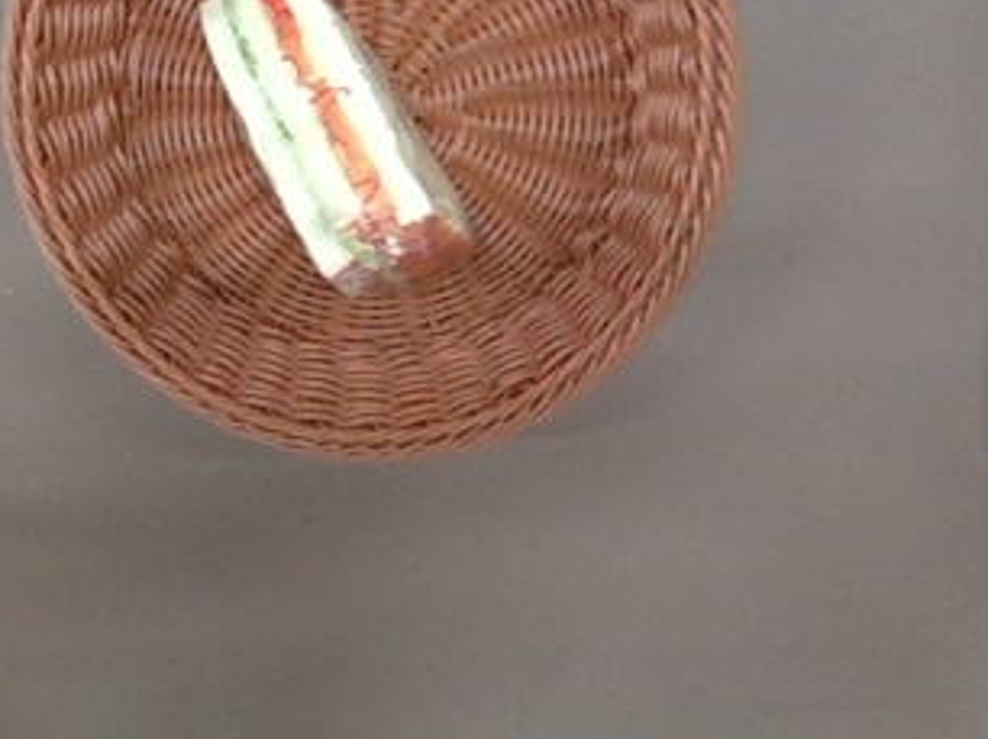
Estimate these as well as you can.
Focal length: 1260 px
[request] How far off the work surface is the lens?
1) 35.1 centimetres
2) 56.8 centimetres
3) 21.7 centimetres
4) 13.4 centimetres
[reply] 2)
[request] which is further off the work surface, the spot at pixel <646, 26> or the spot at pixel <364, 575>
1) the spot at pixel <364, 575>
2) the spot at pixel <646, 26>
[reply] 2)
